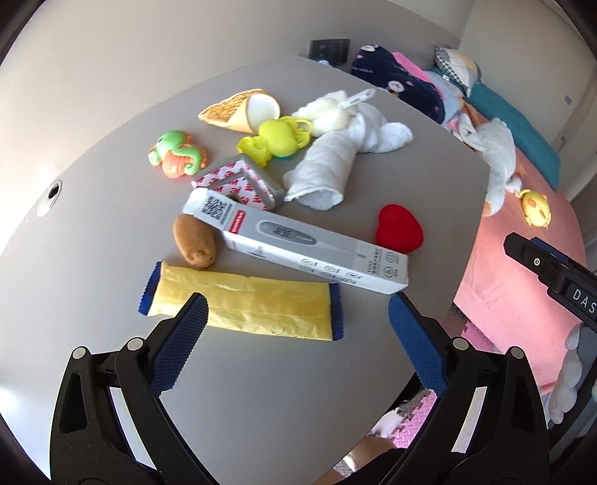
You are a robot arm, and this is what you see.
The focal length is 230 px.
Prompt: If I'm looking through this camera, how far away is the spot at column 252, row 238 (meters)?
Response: roughly 0.16 m

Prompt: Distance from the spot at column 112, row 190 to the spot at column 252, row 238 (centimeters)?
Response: roughly 19 cm

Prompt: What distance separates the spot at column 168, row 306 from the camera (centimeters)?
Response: roughly 14 cm

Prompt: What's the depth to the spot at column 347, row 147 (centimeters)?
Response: roughly 20 cm

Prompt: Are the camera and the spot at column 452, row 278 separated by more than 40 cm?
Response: no

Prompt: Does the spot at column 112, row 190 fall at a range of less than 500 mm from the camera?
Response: yes

